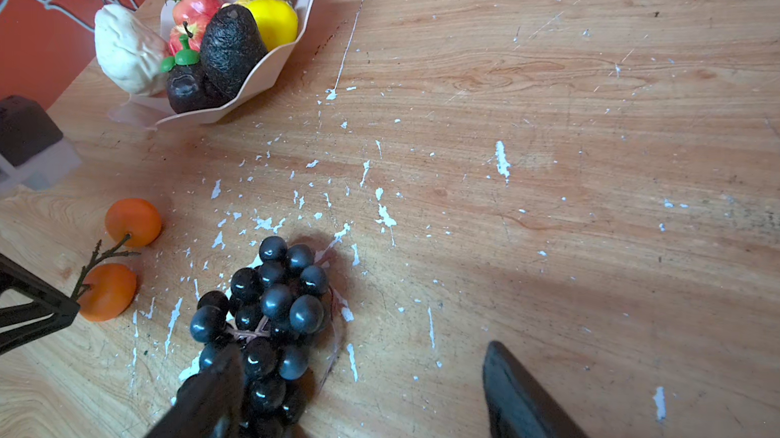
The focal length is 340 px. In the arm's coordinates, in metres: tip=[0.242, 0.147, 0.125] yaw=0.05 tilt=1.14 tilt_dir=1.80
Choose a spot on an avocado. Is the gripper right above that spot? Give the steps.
Avocado: at (232, 47)
Going straight down, the gripper lands at: (443, 399)
Gap right in the picture ≈ -0.129 m
Gap up in the picture ≈ 0.229 m
Picture right, in the arm's axes = (cos(yaw), sin(yaw)) = (cos(0.05), sin(0.05)) = (0.999, 0.050)
Picture up, in the arm's axes = (-sin(yaw), cos(yaw)) = (-0.050, 0.999)
Move = gap right · picture right + gap up · picture up = -0.129 · (0.999, 0.050) + 0.229 · (-0.050, 0.999) = (-0.140, 0.222) m
Goal = tip + move = (0.242, 0.147) + (-0.140, 0.222) = (0.102, 0.369) m
Distance to move = √((-0.140)² + 0.222²) = 0.262 m
Lined up (within 0.02 m)? 0.262 ≥ 0.02, so no
